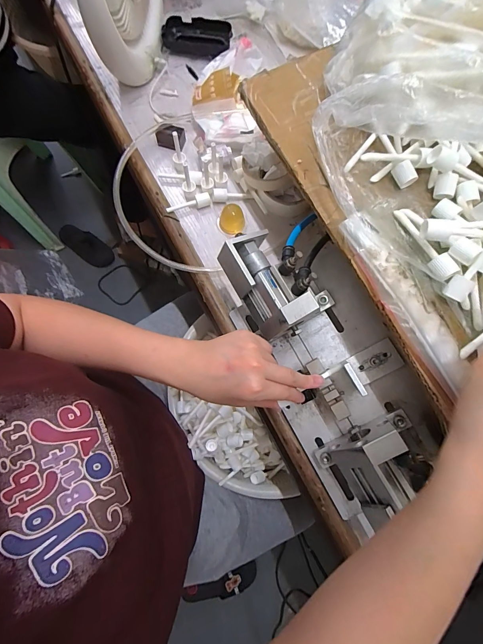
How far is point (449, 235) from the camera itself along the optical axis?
28.1 centimetres

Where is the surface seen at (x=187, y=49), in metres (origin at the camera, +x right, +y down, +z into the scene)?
(-0.089, -0.452, 0.526)

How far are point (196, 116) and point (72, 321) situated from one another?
36.9cm

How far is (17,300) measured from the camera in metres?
0.33

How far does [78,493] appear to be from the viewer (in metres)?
0.24

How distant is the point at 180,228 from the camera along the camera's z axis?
1.497 feet

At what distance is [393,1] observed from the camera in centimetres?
29.5

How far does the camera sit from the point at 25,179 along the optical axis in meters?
1.31

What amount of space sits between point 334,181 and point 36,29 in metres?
1.04

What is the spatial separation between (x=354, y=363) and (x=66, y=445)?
0.30m

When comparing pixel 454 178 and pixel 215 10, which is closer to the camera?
pixel 454 178

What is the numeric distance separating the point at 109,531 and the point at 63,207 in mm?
1395

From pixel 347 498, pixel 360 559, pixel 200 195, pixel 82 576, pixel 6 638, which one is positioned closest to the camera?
pixel 6 638

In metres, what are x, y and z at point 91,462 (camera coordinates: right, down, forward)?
(-0.120, 0.112, 0.253)

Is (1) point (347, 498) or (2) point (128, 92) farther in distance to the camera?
(2) point (128, 92)

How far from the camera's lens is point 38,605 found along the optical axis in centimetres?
17.9

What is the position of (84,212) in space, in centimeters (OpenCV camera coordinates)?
(-64.4, -44.7, 129.8)

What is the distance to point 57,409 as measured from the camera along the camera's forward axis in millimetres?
248

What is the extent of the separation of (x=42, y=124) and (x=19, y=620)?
96.2 centimetres

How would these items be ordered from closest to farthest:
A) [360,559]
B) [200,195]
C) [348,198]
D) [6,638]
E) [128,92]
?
[6,638], [360,559], [348,198], [200,195], [128,92]

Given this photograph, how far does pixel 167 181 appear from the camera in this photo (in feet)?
1.55

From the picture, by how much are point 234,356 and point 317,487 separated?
0.677ft

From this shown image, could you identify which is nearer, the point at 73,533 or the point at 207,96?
the point at 73,533
